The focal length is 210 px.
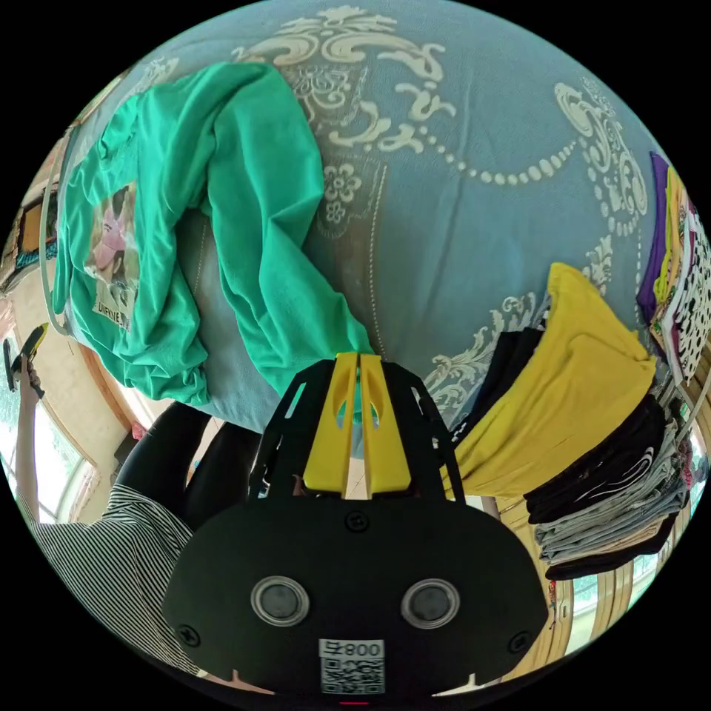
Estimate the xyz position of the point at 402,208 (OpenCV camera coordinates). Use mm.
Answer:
(43, -143, 163)

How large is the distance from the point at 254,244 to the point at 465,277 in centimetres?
22.5

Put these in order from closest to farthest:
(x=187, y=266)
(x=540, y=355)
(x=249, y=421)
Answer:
1. (x=540, y=355)
2. (x=187, y=266)
3. (x=249, y=421)

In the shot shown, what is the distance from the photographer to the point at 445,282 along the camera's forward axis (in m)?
0.196

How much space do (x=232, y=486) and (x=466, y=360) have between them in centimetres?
55.9

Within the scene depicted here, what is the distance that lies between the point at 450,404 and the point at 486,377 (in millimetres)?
69

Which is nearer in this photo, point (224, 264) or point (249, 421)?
point (224, 264)

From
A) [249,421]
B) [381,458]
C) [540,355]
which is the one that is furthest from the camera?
[249,421]

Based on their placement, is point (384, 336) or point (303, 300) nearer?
point (303, 300)

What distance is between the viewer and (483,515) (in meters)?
0.043

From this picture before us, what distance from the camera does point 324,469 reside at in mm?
63

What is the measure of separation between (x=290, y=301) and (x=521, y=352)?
26.0 cm

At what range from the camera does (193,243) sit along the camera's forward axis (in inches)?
7.51

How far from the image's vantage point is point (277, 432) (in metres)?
0.073

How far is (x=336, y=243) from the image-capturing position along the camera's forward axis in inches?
7.40

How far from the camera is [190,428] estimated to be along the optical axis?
0.467 m

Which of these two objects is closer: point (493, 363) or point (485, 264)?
point (485, 264)

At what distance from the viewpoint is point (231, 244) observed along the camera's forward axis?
0.171 m

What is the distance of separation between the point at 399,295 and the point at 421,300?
0.078 ft

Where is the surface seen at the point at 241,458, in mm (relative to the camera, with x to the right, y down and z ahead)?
(-312, 263, 469)

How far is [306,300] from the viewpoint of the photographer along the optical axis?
0.179m

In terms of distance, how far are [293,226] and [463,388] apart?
28.6cm

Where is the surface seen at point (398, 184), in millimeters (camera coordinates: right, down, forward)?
(38, -164, 150)
